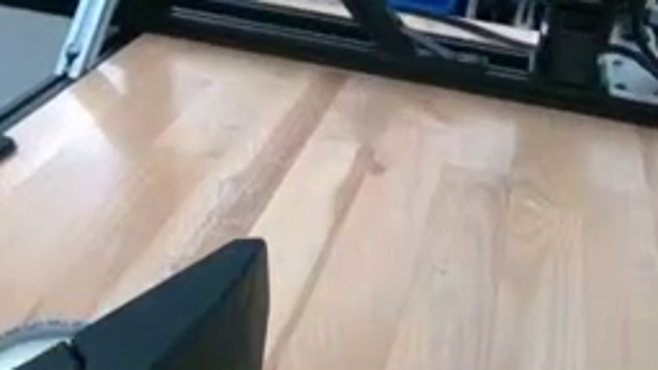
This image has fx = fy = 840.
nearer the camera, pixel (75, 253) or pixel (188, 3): Pixel (75, 253).
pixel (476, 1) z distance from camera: 91.3 in.
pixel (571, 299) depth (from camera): 17.5 in.
